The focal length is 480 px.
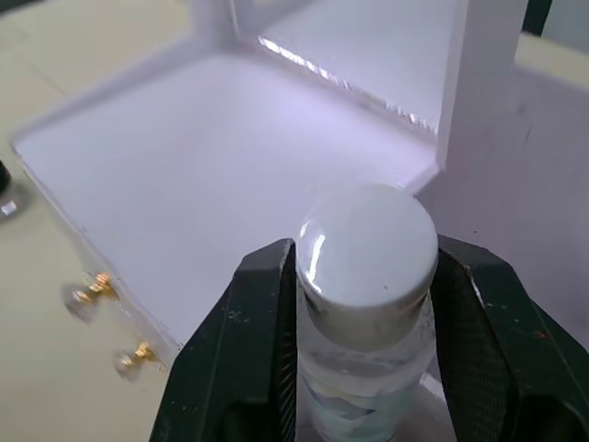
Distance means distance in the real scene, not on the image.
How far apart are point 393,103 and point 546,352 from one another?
0.570ft

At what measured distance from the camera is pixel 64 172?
8.31 inches

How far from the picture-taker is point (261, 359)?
63 mm

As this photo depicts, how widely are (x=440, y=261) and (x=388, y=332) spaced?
0.051 ft

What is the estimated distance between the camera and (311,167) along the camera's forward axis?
0.646ft

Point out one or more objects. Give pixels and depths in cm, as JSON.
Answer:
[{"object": "pale blue bottle", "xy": [366, 249], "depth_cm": 8.2}]

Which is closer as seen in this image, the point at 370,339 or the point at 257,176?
the point at 370,339

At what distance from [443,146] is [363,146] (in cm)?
4.7

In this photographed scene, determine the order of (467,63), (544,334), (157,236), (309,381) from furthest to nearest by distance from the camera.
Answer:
(157,236) → (467,63) → (309,381) → (544,334)

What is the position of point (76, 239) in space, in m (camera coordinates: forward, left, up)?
(0.191, 0.085, -0.007)

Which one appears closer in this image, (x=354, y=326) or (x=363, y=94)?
(x=354, y=326)

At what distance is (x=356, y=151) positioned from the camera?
201mm

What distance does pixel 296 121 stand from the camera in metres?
0.220

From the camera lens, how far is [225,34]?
270 mm

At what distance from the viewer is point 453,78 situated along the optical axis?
0.138 metres

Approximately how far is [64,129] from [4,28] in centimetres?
50.4

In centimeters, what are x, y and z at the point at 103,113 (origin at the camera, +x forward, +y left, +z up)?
(23.9, 9.4, 5.3)

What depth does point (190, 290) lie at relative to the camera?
16.1 centimetres
